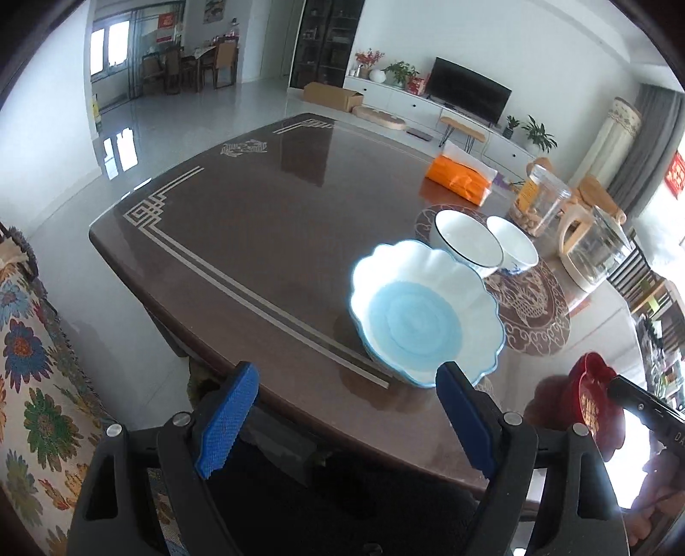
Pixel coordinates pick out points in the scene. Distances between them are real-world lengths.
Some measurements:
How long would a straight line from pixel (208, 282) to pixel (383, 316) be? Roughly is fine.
20 cm
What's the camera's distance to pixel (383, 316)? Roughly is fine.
29 cm
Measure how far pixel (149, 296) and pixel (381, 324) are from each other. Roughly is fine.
27 cm
